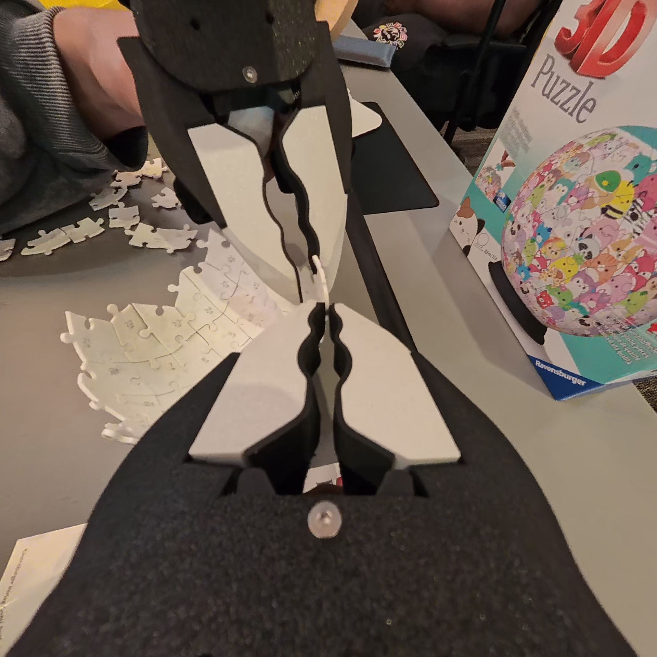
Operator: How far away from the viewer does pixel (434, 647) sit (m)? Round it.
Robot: About 0.04 metres.
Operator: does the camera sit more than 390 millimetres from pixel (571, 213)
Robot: no
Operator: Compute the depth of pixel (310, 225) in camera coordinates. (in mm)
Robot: It's roughly 144 millimetres from the lens.
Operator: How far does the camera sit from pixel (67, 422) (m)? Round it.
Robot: Somewhere near 0.18 metres.
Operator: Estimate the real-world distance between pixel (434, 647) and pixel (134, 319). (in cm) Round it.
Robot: 20 centimetres
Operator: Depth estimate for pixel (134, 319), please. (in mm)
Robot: Its depth is about 173 millimetres.
